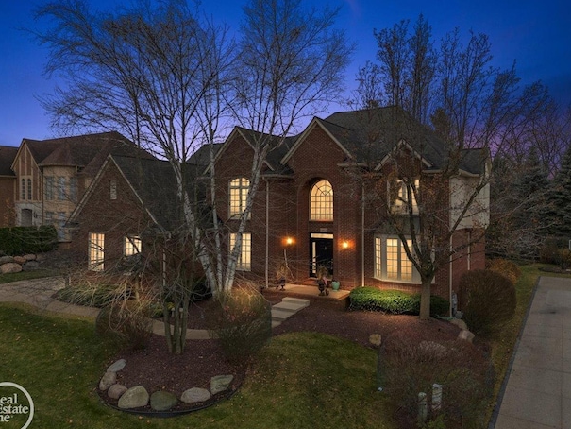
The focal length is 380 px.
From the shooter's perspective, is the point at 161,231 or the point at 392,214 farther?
the point at 392,214

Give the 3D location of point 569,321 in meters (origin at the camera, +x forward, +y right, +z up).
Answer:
(16.21, 11.97, -4.51)

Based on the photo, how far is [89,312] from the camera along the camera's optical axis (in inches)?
625

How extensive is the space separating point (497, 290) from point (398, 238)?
4563 mm

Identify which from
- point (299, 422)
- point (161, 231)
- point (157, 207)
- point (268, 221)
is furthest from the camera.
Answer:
point (268, 221)

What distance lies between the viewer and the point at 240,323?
9.92 meters

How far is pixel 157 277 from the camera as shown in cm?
968

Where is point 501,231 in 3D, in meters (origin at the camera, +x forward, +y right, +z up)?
(13.40, 7.57, -0.61)

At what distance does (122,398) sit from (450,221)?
39.0 feet

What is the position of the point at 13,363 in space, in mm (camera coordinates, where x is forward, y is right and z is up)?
(11815, -8480, -4636)

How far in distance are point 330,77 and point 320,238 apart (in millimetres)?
8135

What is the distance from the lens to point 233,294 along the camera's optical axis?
11.8 meters

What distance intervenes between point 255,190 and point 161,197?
3.55 meters

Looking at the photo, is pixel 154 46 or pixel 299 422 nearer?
pixel 299 422

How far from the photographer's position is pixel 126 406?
8812 mm

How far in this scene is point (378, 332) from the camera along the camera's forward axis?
531 inches

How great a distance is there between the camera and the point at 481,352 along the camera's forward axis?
31.9ft

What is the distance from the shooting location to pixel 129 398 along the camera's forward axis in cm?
894

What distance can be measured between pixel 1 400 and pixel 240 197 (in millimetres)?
11174

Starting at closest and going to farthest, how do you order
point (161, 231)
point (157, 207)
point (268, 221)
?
1. point (161, 231)
2. point (157, 207)
3. point (268, 221)

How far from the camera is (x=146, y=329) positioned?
1110 centimetres

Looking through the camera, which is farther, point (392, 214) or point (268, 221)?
point (268, 221)

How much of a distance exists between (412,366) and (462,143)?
7.42m
